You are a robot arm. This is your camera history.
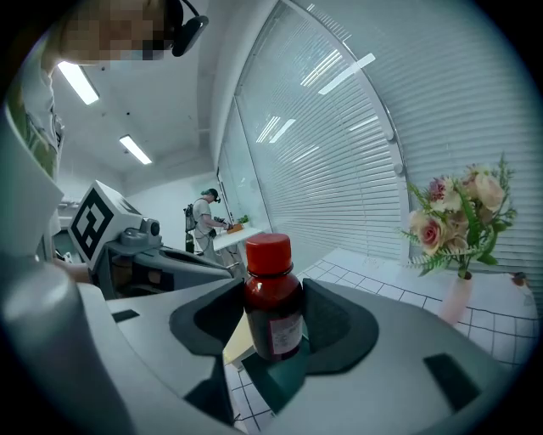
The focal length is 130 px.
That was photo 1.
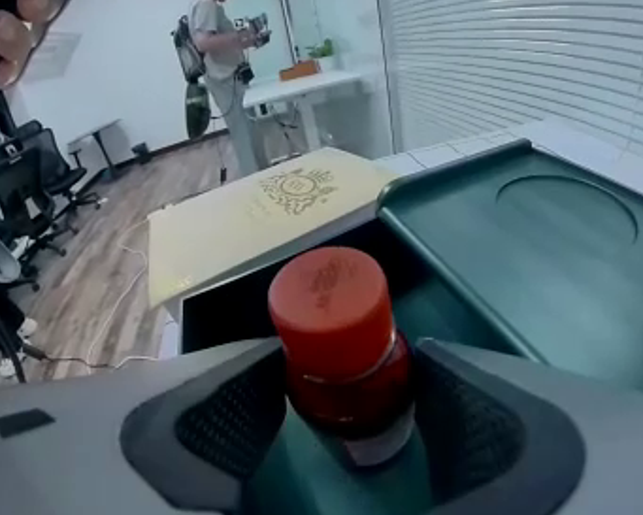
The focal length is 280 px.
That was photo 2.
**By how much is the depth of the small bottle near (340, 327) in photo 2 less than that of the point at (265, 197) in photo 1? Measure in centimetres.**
118.6

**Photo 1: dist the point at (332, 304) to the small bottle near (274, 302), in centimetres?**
4.3

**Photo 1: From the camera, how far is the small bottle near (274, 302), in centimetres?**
8.7

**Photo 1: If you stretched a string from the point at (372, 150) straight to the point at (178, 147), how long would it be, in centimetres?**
480.0

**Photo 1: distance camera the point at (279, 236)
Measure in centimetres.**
10.0

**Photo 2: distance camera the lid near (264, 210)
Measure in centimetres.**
23.7

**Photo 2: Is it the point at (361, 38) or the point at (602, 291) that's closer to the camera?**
point at (602, 291)

